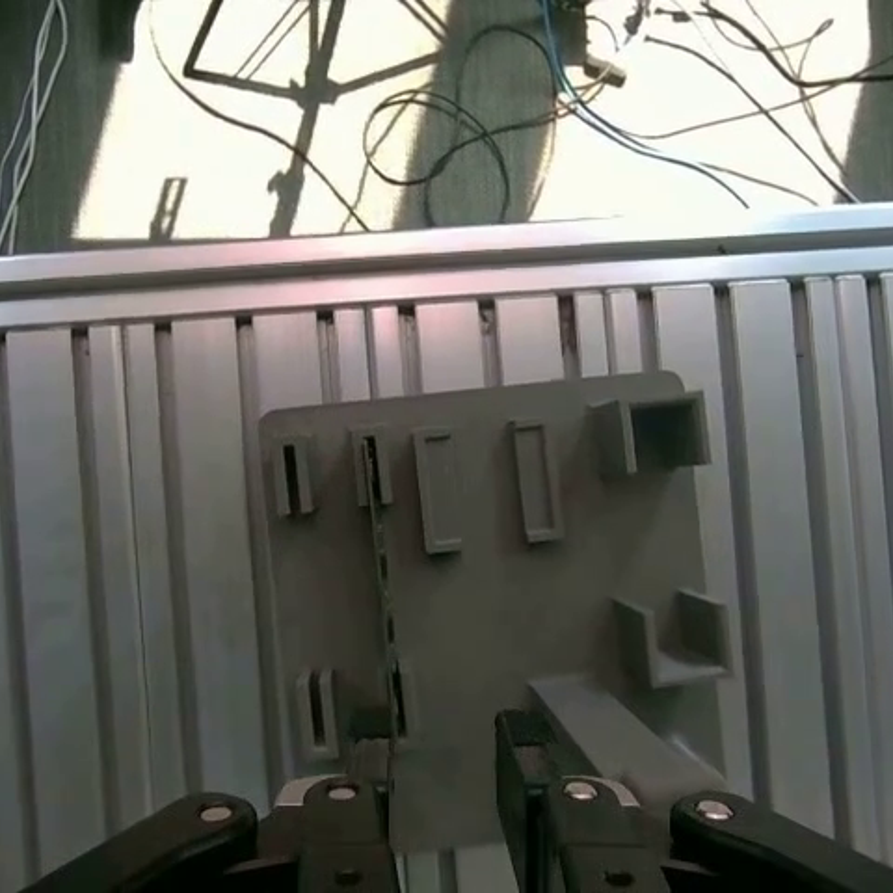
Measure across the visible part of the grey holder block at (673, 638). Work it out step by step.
Real size ≈ 4.7 cm
Opposite edges: (620, 646), (727, 631)
Size in the image = sqrt((727 - 620)^2 + (646 - 631)^2) = 108 px
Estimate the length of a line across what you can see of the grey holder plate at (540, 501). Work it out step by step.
Real size ≈ 20.7 cm
Opposite edges: (275, 638), (704, 593)
Size in the image = sqrt((704 - 275)^2 + (638 - 593)^2) = 431 px
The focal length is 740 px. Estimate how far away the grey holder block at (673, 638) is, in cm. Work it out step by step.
Depth = focal length * real size / size in the image = 740 * 4.7 / 108 = 32.2 cm
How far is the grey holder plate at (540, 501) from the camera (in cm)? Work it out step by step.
Depth = focal length * real size / size in the image = 740 * 20.7 / 431 = 35.5 cm
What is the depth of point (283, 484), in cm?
33.0
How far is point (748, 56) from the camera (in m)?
1.236
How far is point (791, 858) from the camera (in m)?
0.092
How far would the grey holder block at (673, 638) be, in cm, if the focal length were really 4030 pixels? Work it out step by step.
Depth = focal length * real size / size in the image = 4030 * 4.7 / 108 = 175.4 cm
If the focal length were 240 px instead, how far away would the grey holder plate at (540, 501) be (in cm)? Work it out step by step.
Depth = focal length * real size / size in the image = 240 * 20.7 / 431 = 11.5 cm
